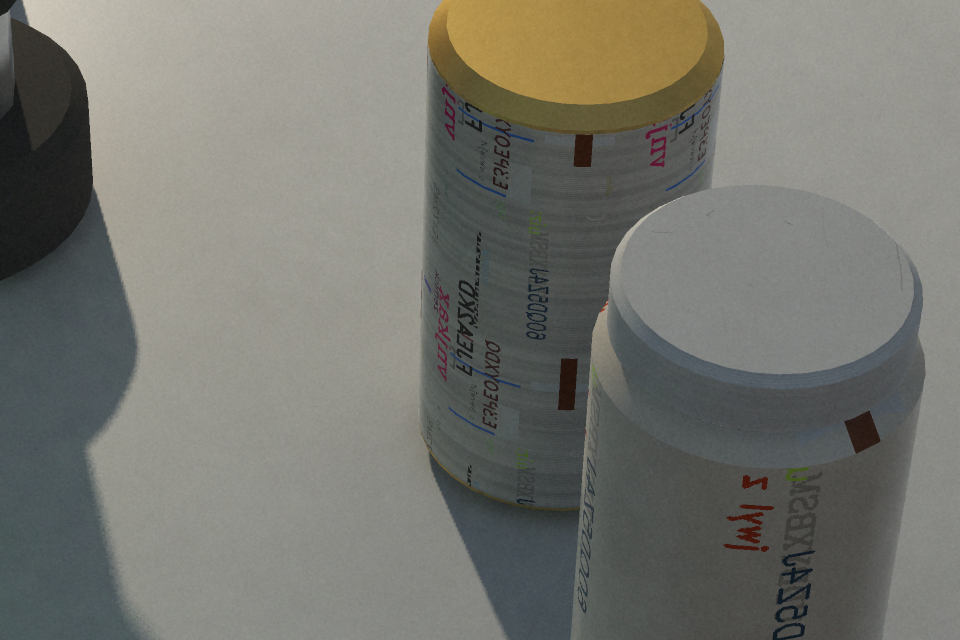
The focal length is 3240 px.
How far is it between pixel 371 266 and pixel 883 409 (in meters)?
0.244

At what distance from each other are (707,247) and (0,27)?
250mm

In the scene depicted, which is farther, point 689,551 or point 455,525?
point 455,525

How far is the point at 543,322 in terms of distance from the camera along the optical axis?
733mm

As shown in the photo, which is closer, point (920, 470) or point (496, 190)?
point (496, 190)

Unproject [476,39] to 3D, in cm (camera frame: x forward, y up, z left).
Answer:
(71.3, 6.2, 0.1)

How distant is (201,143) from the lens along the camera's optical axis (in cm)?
88.0

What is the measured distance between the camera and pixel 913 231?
86.1 cm

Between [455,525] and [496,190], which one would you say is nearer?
[496,190]

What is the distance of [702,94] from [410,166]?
0.181 m

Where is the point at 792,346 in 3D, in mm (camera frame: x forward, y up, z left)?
(613, -5, -59)

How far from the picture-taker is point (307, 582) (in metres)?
0.756

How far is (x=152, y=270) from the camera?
0.839 metres

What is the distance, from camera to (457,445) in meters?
0.770

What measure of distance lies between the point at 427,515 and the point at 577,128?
122 millimetres

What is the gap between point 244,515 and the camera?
0.772 m

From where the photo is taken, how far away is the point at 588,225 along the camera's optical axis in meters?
0.714
